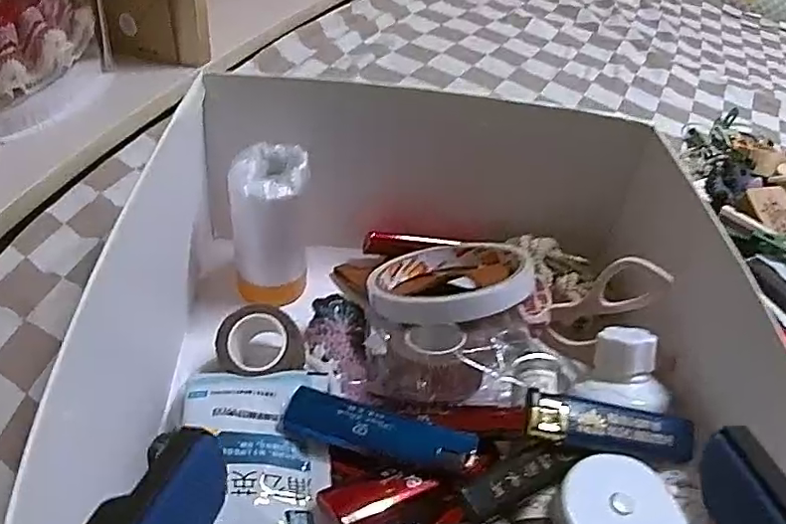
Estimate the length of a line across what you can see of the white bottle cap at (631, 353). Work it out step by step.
Actual size: about 3.0 cm
Opposite edges: (594, 353), (656, 353)
Size in pixels = 656 - 594 = 62 px
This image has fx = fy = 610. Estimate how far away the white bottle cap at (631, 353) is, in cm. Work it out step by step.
Distance from the camera = focal length * actual size / size in pixels = 610 * 3.0 / 62 = 29.5 cm
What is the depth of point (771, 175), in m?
0.538
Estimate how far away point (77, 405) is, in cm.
16.4
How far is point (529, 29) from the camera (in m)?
0.751
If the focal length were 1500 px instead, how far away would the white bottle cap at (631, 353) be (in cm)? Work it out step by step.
Distance from the camera = focal length * actual size / size in pixels = 1500 * 3.0 / 62 = 72.6 cm
